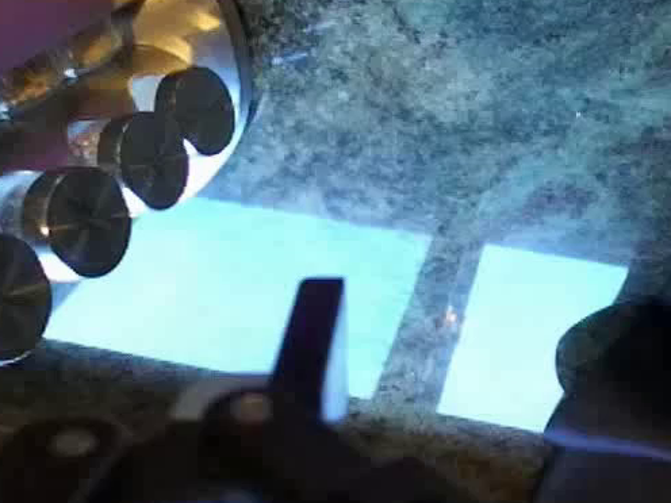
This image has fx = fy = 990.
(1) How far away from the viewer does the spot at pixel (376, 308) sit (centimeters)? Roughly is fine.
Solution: 62 cm
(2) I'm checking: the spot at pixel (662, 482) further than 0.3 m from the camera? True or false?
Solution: True
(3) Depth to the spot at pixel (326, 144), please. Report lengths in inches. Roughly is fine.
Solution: 22 in
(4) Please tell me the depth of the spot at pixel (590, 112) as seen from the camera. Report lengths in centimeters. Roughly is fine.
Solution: 50 cm
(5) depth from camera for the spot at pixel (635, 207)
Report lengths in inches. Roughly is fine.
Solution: 21 in
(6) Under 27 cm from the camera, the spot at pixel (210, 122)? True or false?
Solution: False
